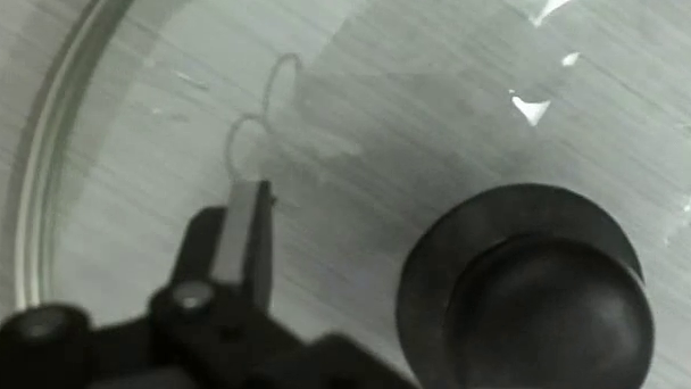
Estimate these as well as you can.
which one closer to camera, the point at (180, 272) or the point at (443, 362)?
The point at (180, 272)
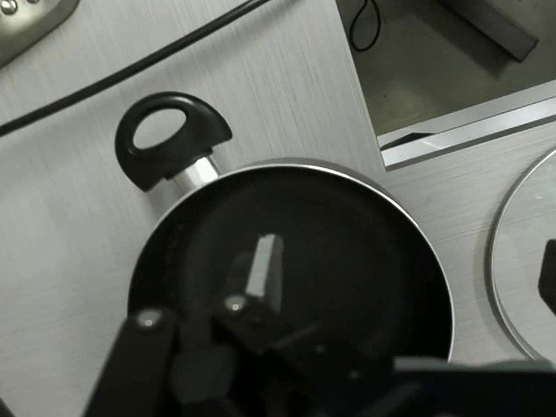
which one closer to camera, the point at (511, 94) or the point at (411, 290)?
The point at (411, 290)
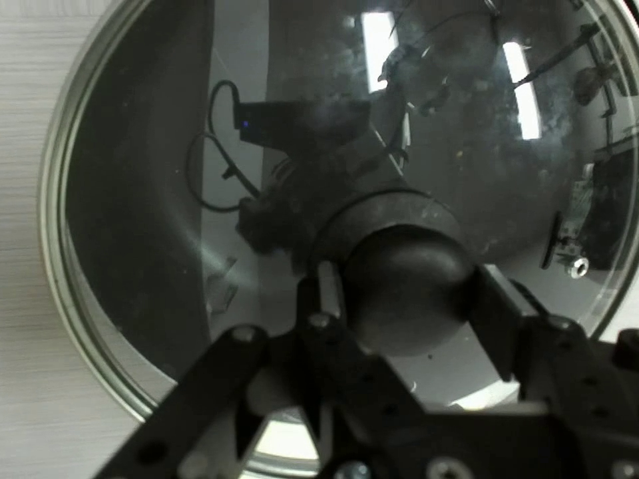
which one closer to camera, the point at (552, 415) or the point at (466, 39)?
The point at (552, 415)
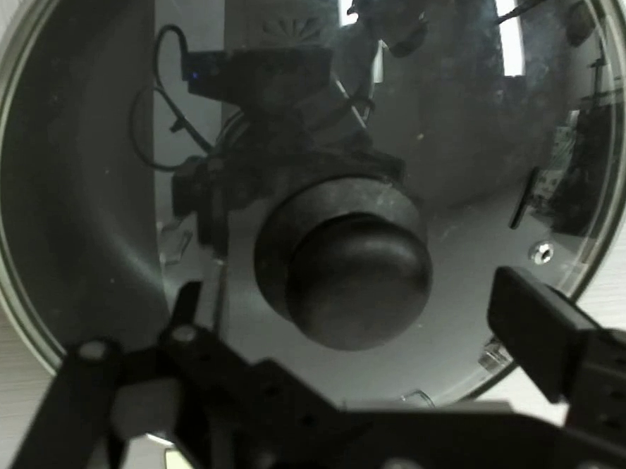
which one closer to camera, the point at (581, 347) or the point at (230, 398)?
The point at (230, 398)
